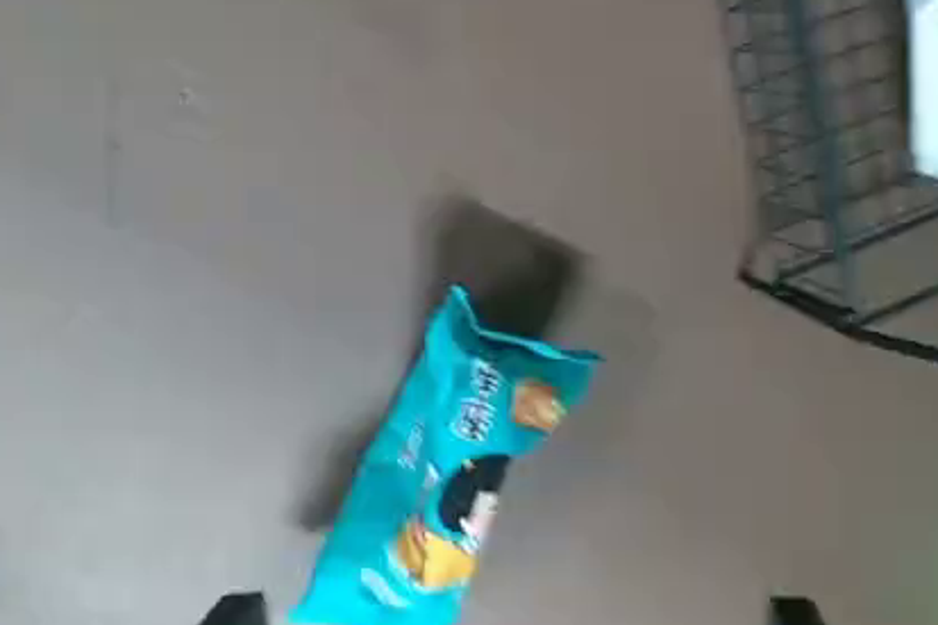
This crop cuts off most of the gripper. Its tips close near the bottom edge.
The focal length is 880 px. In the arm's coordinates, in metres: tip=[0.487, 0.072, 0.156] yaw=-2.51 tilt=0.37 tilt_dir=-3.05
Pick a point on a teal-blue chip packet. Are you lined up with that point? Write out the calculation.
Teal-blue chip packet: pixel (482, 398)
Going straight down, the gripper lands at: (412, 357)
Gap right in the image: about 0.016 m
Gap up in the image: about -0.005 m
Image right, in the arm's axes = (cos(yaw), sin(yaw)) = (cos(-2.51), sin(-2.51)) = (-0.807, -0.590)
Image up, in the arm's axes = (-sin(yaw), cos(yaw)) = (0.590, -0.807)
Move = gap right * image right + gap up * image up = 0.016 * (-0.807, -0.590) + (-0.005) * (0.590, -0.807) = (-0.016, -0.005) m
Goal = tip + move = (0.487, 0.072) + (-0.016, -0.005) = (0.471, 0.067) m
Length of the move = sqrt((-0.016)^2 + (-0.005)^2) = 0.017 m
Lined up (within 0.02 m)? 0.017 < 0.02, so yes
